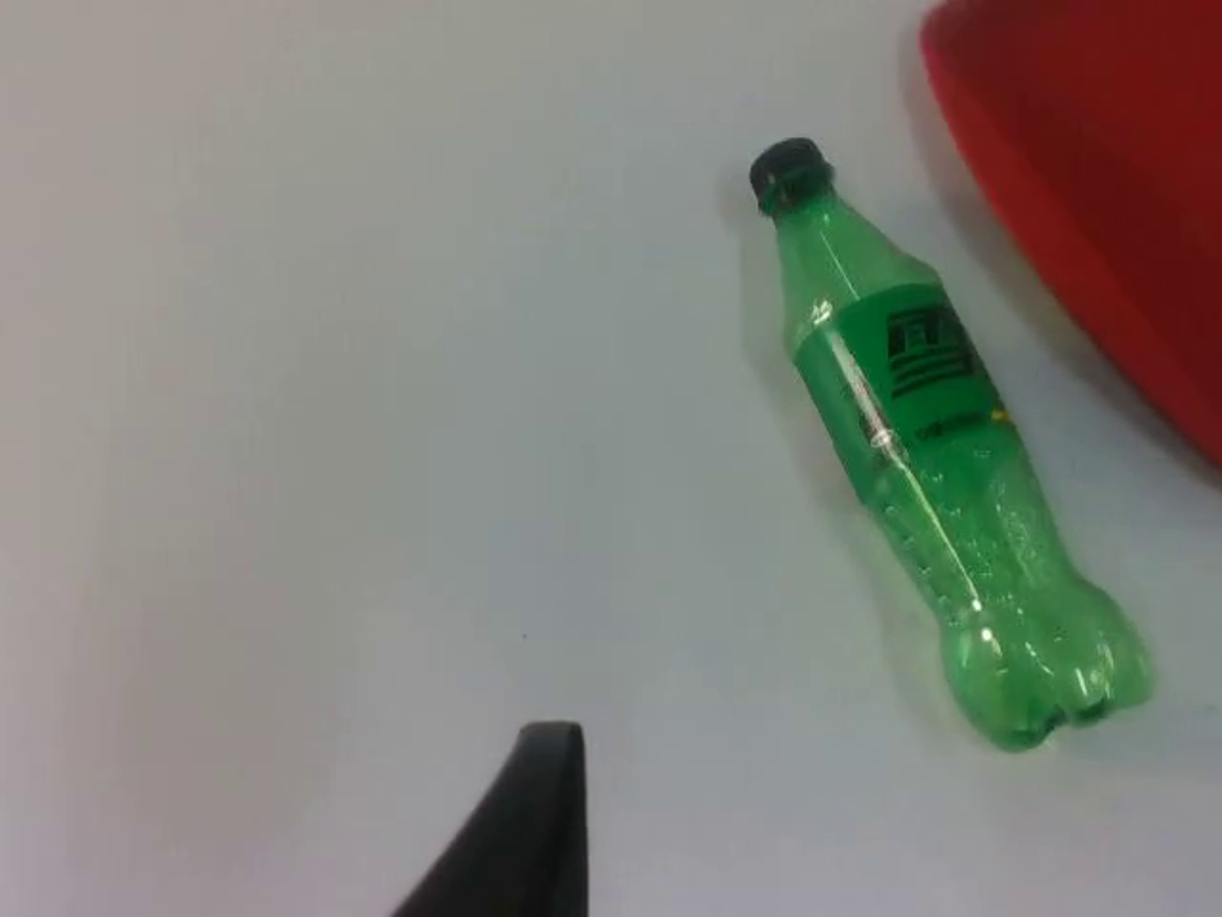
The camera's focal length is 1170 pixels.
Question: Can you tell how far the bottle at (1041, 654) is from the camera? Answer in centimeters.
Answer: 36.6 cm

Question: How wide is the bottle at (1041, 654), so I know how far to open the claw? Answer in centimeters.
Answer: 5.6 cm

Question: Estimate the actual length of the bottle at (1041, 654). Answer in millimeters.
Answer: 236 mm

